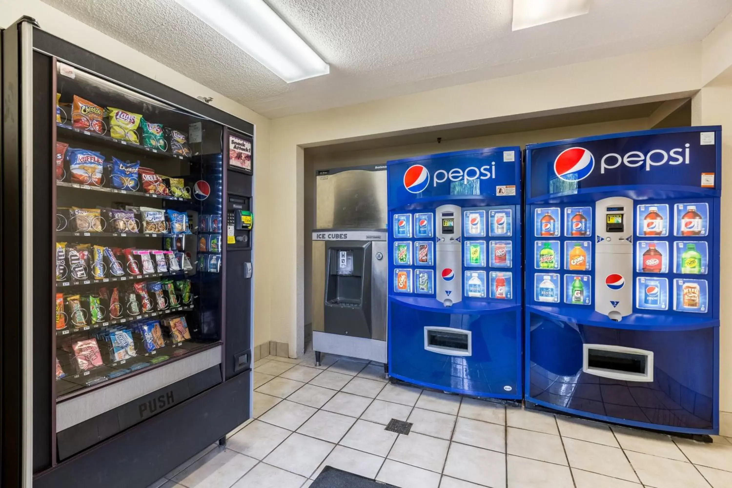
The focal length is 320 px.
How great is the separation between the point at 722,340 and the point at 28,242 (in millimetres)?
3864

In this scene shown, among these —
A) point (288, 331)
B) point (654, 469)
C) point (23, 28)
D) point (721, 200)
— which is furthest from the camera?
point (288, 331)

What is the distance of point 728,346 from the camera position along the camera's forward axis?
7.13ft

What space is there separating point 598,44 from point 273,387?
371 cm

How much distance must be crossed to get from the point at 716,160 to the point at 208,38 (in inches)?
134

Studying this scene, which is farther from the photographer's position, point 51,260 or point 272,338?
point 272,338

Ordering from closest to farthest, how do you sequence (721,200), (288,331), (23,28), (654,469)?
(23,28) → (654,469) → (721,200) → (288,331)

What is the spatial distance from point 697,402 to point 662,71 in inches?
89.7

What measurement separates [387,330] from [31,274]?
2.49m

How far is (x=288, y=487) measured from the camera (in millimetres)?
1719

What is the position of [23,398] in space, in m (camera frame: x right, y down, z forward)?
(-1.25, 0.57, 1.17)

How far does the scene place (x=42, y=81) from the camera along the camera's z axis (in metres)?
1.20

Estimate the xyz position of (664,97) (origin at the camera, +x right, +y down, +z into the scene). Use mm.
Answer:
(2219, -1090, 2383)

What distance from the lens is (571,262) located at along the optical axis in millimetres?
2344

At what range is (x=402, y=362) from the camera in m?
2.90

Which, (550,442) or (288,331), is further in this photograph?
(288,331)

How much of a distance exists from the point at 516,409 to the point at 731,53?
2734mm

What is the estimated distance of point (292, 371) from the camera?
127 inches

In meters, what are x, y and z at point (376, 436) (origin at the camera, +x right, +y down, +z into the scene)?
(0.07, 1.30, 2.17)

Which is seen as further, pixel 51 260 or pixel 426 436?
pixel 426 436

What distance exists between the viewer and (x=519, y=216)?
2.51m

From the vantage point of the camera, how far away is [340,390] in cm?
285

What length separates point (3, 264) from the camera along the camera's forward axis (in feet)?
3.98
